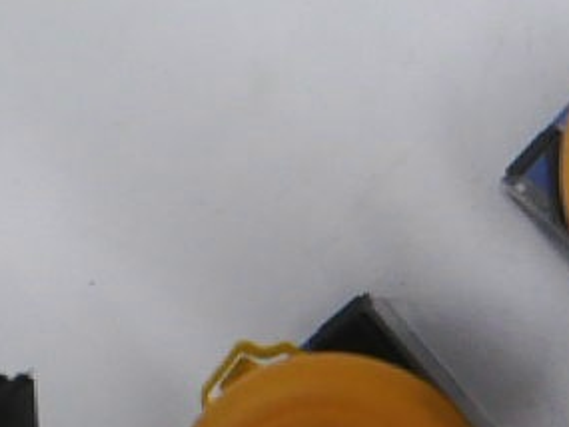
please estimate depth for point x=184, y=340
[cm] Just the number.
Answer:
18.4
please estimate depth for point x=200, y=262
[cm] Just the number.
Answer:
18.4
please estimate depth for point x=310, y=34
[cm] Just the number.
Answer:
18.2
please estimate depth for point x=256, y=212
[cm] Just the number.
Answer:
18.2
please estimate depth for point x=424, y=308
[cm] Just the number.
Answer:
17.6
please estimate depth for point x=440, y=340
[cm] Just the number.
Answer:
17.6
